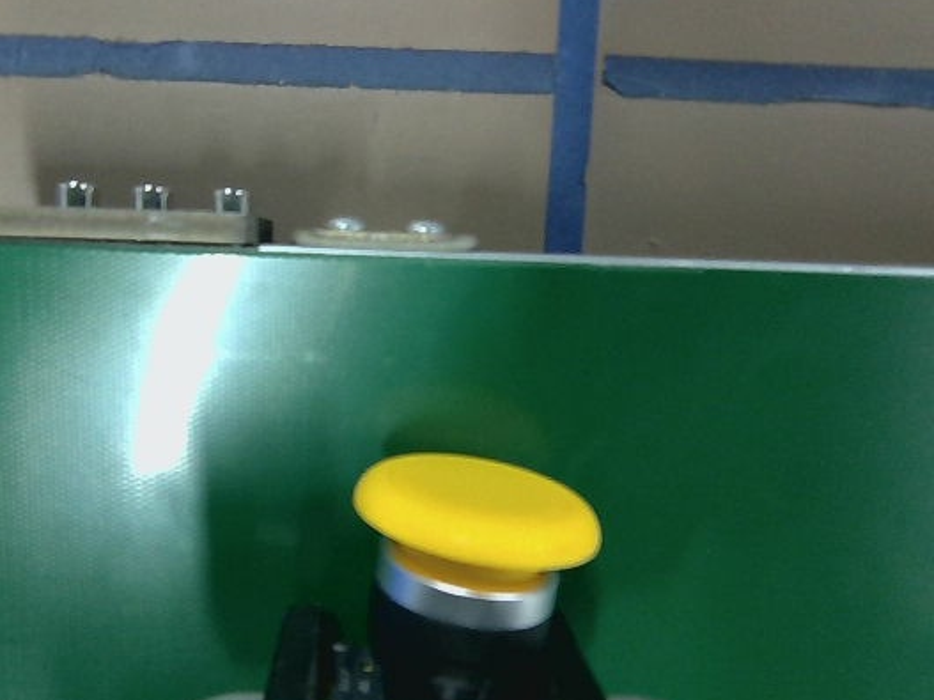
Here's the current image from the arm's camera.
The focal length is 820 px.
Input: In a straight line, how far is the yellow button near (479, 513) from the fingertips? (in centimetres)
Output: 4.3 centimetres
